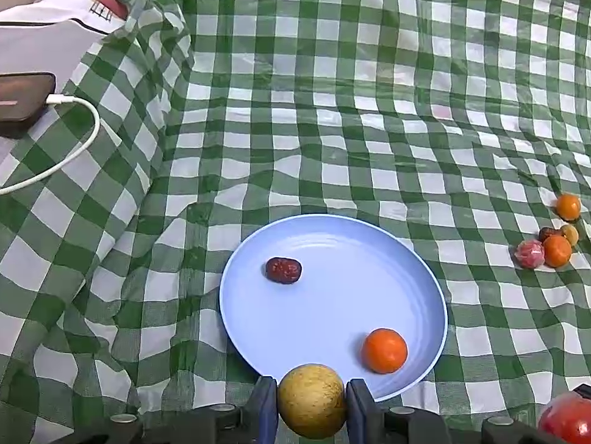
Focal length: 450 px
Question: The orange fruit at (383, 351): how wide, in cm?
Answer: 3.7 cm

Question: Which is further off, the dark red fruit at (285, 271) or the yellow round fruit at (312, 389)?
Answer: the dark red fruit

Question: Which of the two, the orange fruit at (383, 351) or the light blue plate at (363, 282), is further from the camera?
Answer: the light blue plate

